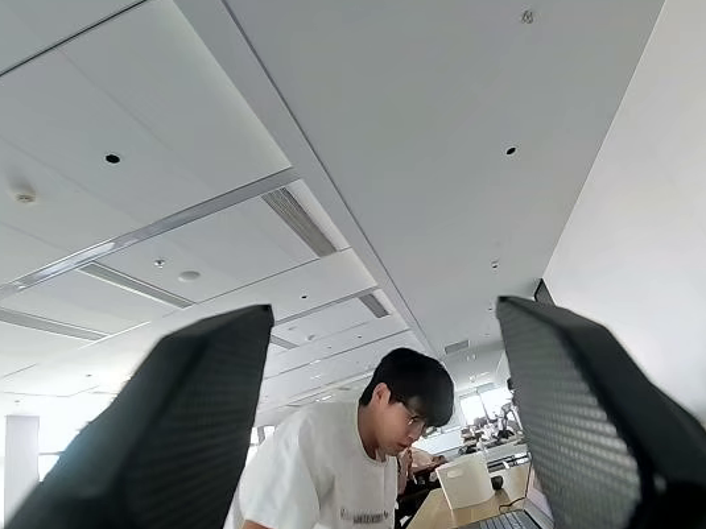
**Does the point at <376, 379> appear deeper in the image than the point at <250, 325>?**
Yes

**What's the camera depth reading for the point at <161, 449>? Round it.**
It's roughly 6 cm from the lens.

**Tell me how far into the scene the point at <346, 446> sits, measured from the camera. Round it.**
The depth is 111 cm.

**From this vantage point, how far off is the point at <251, 326>? Round it.**
Approximately 9 cm.

